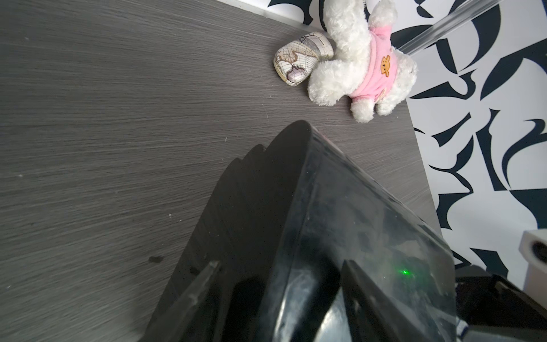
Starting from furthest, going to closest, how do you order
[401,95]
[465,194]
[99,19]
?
1. [465,194]
2. [401,95]
3. [99,19]

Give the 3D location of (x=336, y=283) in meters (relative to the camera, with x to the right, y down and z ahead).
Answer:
(0.027, 0.052, 0.088)

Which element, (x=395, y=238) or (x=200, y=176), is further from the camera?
(x=200, y=176)

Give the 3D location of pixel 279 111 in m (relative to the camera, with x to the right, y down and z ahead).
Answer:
(0.001, -0.086, 0.334)

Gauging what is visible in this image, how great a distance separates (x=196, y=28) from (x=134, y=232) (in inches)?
10.59

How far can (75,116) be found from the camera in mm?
190

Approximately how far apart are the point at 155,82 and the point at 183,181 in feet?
0.396

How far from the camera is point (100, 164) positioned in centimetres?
19.3

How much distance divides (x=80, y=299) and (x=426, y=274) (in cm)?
28.6

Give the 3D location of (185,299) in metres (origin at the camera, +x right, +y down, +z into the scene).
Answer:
(-0.035, 0.047, 0.071)

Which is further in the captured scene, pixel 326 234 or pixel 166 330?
pixel 326 234

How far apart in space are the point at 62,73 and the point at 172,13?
15.0cm

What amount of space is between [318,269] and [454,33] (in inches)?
32.55

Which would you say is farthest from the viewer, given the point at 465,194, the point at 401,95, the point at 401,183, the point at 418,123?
the point at 418,123

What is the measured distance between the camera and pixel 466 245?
0.620 metres

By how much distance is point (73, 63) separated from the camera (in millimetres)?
198

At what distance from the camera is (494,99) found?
0.529 meters

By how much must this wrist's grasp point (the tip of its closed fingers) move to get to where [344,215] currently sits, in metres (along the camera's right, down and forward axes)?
(0.035, -0.025, 0.006)

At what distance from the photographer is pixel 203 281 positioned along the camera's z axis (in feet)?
0.259

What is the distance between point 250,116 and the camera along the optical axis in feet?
0.988

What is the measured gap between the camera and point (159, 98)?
23.6cm

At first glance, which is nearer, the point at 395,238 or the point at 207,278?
the point at 207,278

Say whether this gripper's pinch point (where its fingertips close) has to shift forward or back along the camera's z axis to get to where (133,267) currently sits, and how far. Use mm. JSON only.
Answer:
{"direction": "forward", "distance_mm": 96}

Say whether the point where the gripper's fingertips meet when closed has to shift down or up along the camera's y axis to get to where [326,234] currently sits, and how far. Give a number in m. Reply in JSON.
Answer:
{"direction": "up", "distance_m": 0.019}

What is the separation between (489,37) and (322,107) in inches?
21.61

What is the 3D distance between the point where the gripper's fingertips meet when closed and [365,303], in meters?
0.042

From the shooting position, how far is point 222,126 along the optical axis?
27.3 cm
